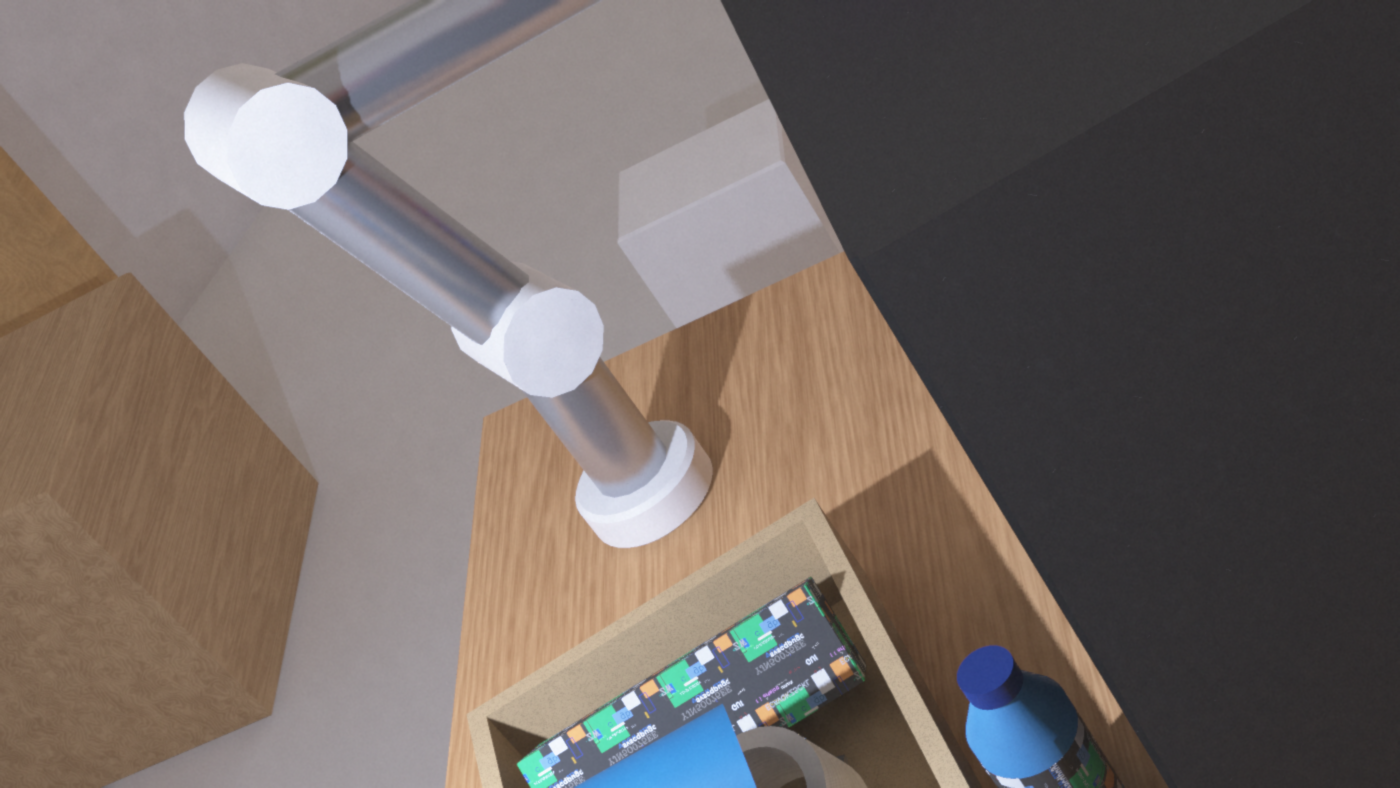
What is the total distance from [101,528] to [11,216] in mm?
795

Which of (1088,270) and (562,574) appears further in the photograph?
(562,574)

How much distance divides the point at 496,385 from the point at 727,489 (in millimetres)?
1648

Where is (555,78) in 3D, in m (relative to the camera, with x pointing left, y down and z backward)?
(0.276, -0.603, -3.703)

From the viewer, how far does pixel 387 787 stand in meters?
2.429

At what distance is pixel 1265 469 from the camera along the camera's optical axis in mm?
736

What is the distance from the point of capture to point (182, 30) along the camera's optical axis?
3.842 meters

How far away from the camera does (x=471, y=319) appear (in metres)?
1.274

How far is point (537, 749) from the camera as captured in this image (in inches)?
45.36

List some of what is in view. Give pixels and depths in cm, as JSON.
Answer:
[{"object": "box", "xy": [728, 669], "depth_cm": 112.2}]

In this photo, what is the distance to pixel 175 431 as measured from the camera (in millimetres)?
2732

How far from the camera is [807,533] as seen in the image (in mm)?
1204

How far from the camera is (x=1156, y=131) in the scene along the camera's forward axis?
64.7cm

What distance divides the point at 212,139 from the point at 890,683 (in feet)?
1.682

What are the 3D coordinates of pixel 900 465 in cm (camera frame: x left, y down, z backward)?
(-13.6, 4.8, -130.9)

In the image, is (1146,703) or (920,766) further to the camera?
(920,766)

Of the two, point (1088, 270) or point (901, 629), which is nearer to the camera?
point (1088, 270)

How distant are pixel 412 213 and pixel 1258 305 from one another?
0.661 metres
